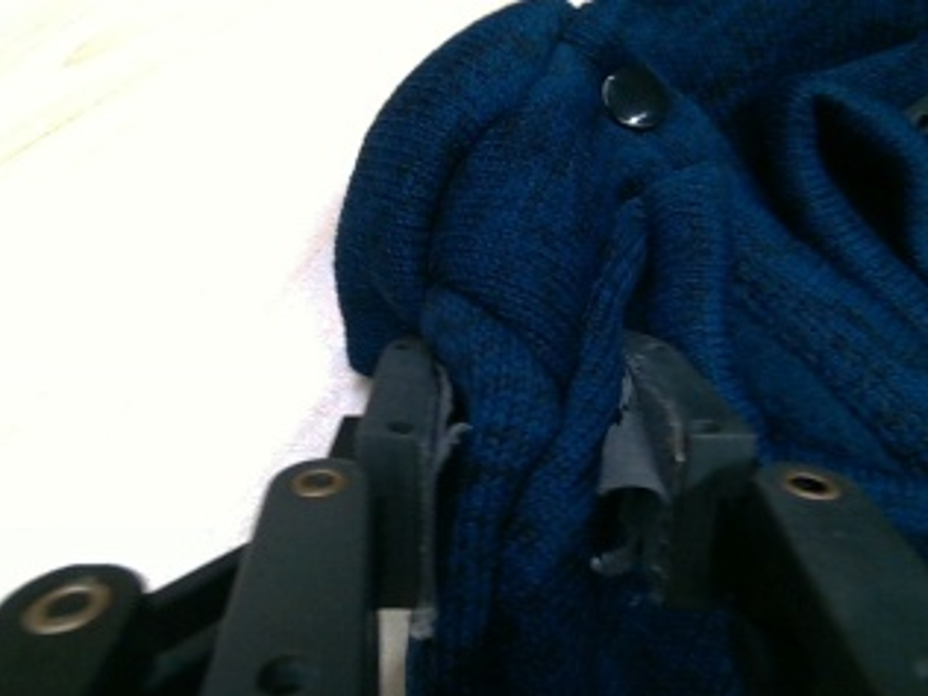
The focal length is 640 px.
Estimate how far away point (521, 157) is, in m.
0.091
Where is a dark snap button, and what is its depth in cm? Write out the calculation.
Pixel: (638, 98)
Endpoints: (609, 74), (657, 122)
Apparent size = √((657 - 609)² + (122 - 74)²) = 68 px
True size ≈ 1.1 cm
Distance = focal length × true size / apparent size = 640 × 1.1 / 68 = 10.4 cm
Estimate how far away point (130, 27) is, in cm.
15.2
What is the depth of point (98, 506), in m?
0.110
